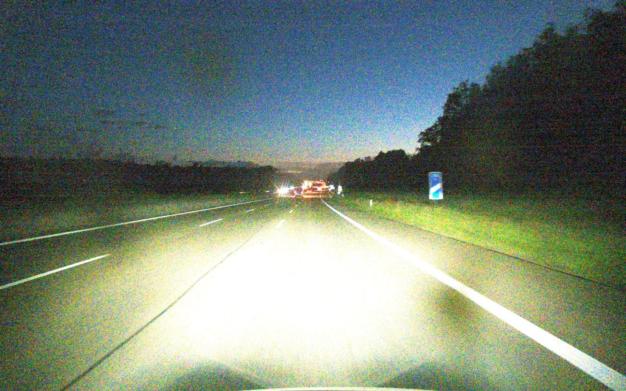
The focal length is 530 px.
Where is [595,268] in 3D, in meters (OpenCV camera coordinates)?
(5.55, 1.46, 10.52)

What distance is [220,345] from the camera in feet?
17.0

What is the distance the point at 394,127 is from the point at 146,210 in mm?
15567

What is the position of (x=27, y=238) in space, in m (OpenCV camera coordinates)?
(-8.98, 1.37, 16.26)

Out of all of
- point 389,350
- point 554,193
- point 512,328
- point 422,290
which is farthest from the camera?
point 554,193

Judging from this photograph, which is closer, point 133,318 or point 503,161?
point 133,318

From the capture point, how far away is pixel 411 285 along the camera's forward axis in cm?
913

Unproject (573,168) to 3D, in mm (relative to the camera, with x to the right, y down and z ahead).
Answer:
(12811, -1155, 26391)

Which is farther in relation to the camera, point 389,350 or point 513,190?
point 513,190

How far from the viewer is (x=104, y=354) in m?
4.94

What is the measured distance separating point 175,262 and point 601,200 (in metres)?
13.8

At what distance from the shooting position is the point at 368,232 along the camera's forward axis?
69.7 feet

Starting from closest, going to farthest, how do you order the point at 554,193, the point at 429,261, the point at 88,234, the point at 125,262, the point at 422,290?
the point at 422,290
the point at 125,262
the point at 429,261
the point at 88,234
the point at 554,193

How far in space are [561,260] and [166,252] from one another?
952 centimetres

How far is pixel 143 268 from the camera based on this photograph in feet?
34.4

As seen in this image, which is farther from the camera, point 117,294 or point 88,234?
point 88,234

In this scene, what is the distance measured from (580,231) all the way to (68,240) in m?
14.5

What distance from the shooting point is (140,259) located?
468 inches

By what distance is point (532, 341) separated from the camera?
563cm

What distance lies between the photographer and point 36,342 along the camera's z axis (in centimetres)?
529

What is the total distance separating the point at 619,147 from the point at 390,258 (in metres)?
20.3

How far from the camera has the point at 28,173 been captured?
66296 millimetres

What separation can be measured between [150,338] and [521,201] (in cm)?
2077
